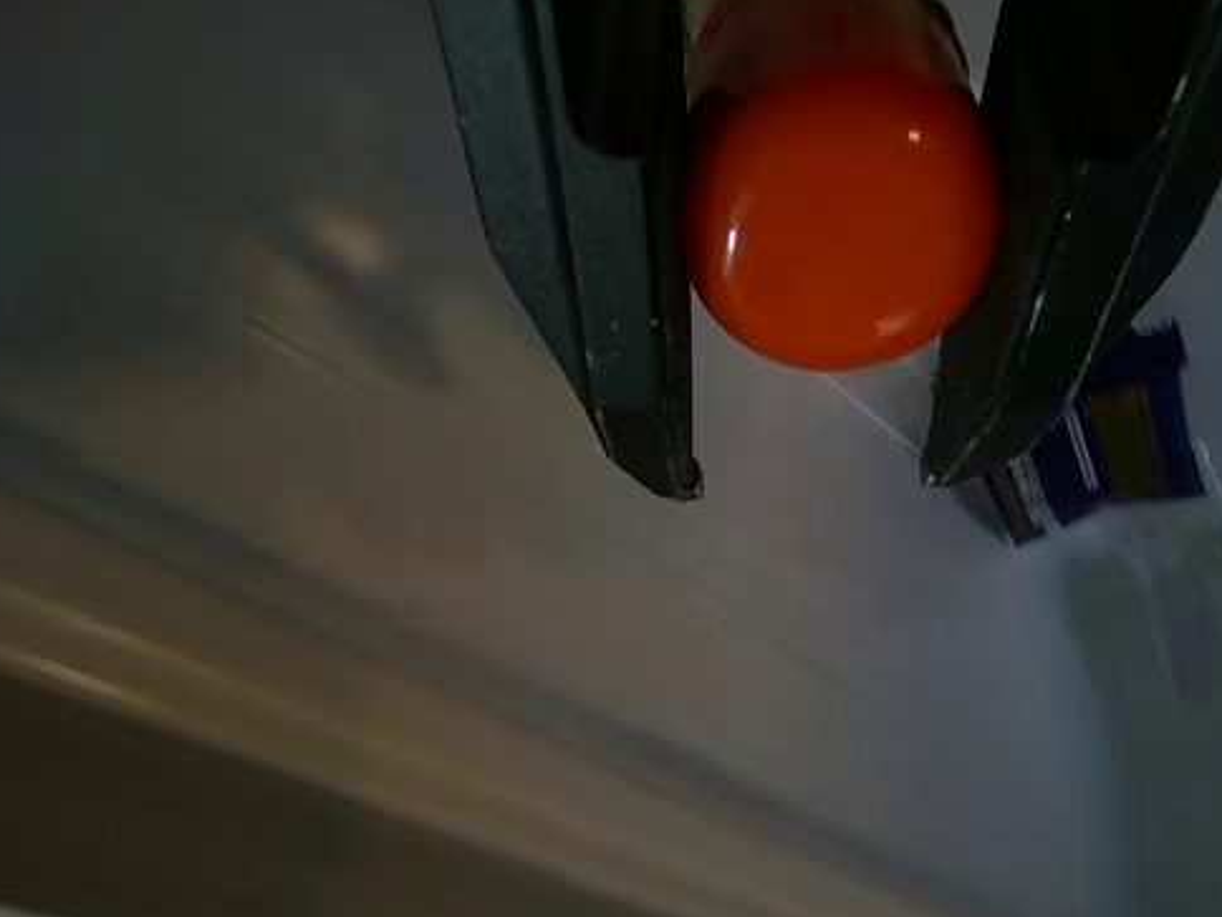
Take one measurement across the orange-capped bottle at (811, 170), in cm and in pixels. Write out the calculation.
Actual size ≈ 2.3 cm
Opposite edges: (689, 172), (995, 169)
Apparent size = √((995 - 689)² + (172 - 169)²) = 306 px
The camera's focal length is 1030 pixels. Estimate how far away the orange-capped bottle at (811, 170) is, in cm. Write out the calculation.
Depth = focal length × actual size / apparent size = 1030 × 2.3 / 306 = 7.7 cm
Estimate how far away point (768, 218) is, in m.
0.076
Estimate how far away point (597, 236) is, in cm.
7.2
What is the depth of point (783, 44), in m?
0.079
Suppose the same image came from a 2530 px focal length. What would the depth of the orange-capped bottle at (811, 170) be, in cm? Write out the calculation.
Depth = focal length × actual size / apparent size = 2530 × 2.3 / 306 = 19.0 cm
